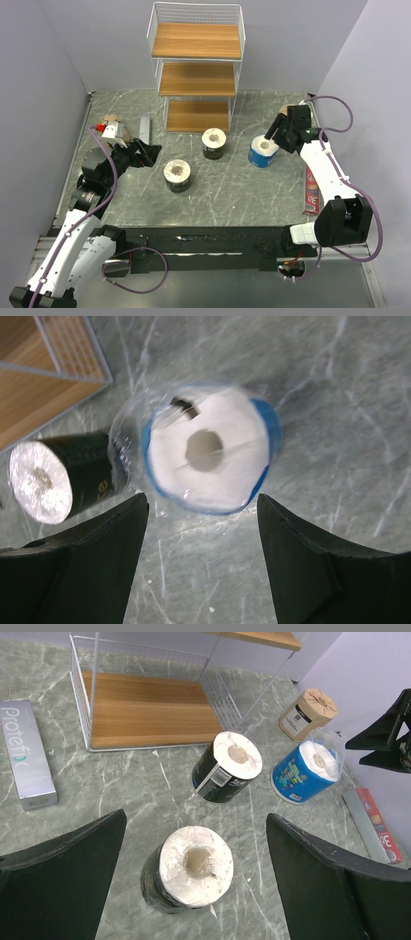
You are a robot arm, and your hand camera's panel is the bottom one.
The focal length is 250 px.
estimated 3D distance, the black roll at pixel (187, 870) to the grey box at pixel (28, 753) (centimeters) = 27.7
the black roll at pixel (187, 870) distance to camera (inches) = 11.7
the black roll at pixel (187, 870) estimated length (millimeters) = 136
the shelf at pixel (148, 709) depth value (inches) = 20.6
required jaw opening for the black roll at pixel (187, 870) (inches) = 3.7
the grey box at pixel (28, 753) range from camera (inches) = 13.9
